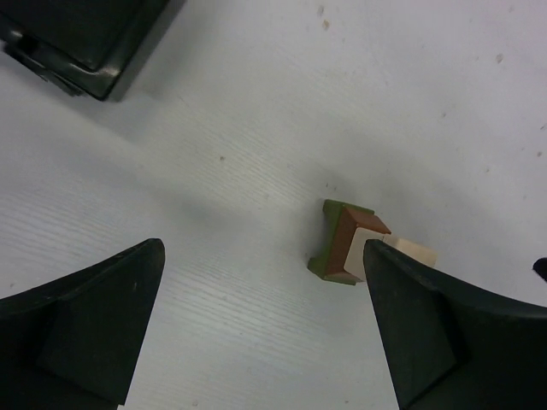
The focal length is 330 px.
Query: Is the black tray at (85,43) farther from the camera than the spot at (24,90), or is it the other way around?
Result: In this photo, of the black tray at (85,43) and the spot at (24,90), the more distant one is the spot at (24,90).
Query: How far does the camera sit from the spot at (467,261)?
Result: The camera sees the spot at (467,261) at a depth of 32.6 cm.
Query: Who is nearer to the camera, the spot at (330,246) or the spot at (97,270)?
Result: Depth-wise, of the spot at (330,246) and the spot at (97,270), the nearer is the spot at (97,270).
Query: Based on this photo, what's the distance between the spot at (24,90) and the black tray at (85,43)?
Result: The distance of the spot at (24,90) from the black tray at (85,43) is about 9.3 cm.
Query: Nearer to camera: the spot at (451,217), or the spot at (278,328)?
Result: Checking the spot at (451,217) against the spot at (278,328), the one with less depth is the spot at (278,328).
